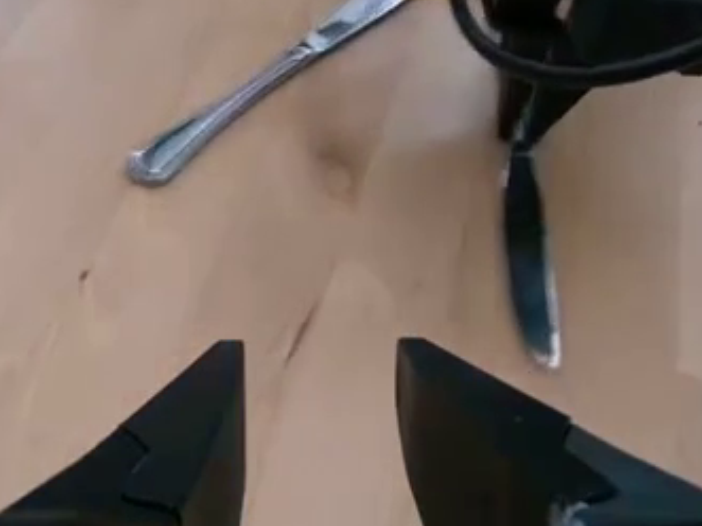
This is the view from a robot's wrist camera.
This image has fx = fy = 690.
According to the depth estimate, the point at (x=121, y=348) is 0.244 metres from the camera.
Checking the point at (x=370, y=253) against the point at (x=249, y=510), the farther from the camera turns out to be the point at (x=370, y=253).
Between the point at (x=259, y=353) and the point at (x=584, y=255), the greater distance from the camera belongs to the point at (x=584, y=255).
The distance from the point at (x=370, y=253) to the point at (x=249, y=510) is 0.114 metres.
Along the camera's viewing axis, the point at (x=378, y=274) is 0.283 metres out.
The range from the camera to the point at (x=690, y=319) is 0.302 metres.
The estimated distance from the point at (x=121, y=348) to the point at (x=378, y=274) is 0.106 metres.
